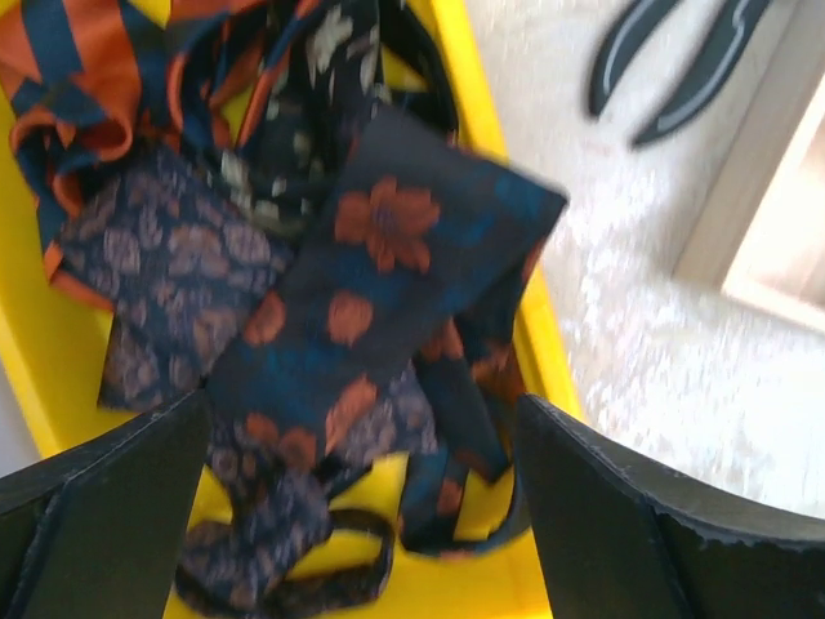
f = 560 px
Could you tell me how far to the left or right the fabric seen at (302, 250) is from the fingers, in centimetres? Answer in a sentence. -> Lining my fingers up with the fabric seen at (302, 250) takes a sideways move of 2.7 cm to the left.
What's the left-right separation from the fingertips to the yellow tray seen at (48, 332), in centimetres? Answer in a sentence. -> Compared with the fingertips, the yellow tray sits off to the side by 15.7 cm to the left.
Camera distance of the yellow tray, in centimetres? Answer in a sentence. -> Looking through the camera, the yellow tray is about 26.7 cm away.
If the end effector travels 4 cm straight along where it's pointed, does it stop short of the fabric seen at (302, 250)? -> Yes
